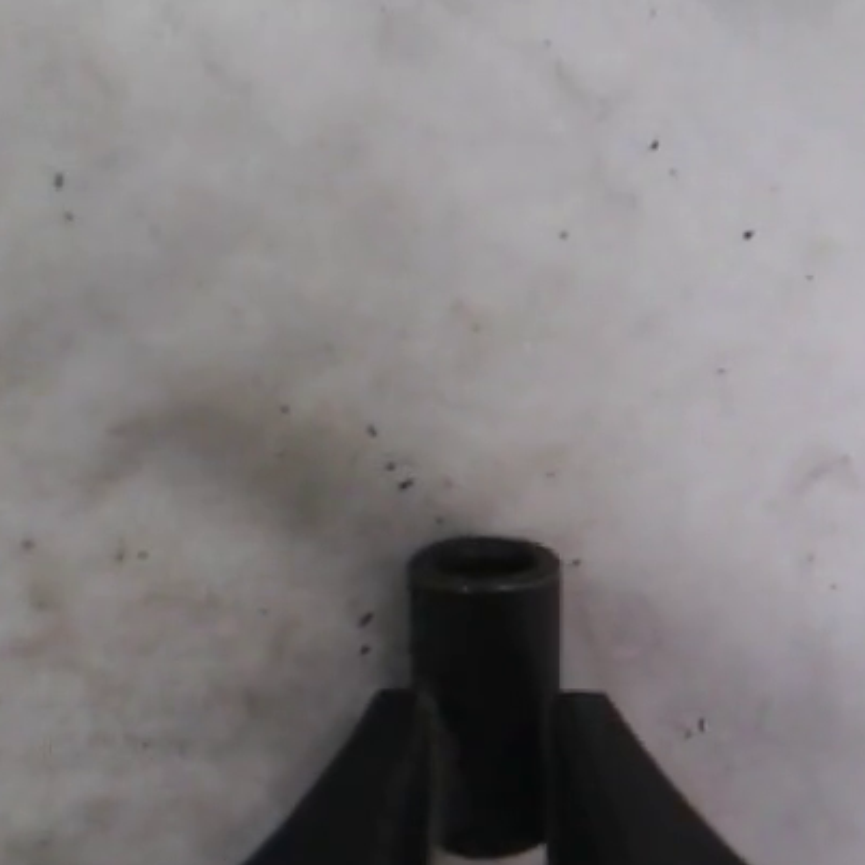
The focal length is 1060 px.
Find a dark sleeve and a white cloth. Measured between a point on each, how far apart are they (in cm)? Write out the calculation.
Dark sleeve: at (487, 648), depth ≈ 11.5 cm
White cloth: at (812, 323), depth ≈ 15.0 cm
Difference in the image plane ≈ 6.1 cm
Depth difference = 15.0 − 11.5 = 3.5 cm
Straight-line distance = √(difference in the image plane² + depth difference²) = √(6.1² + 3.5²) = 7.0 cm
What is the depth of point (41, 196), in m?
0.105
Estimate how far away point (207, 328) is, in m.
0.114
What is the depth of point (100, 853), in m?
0.119
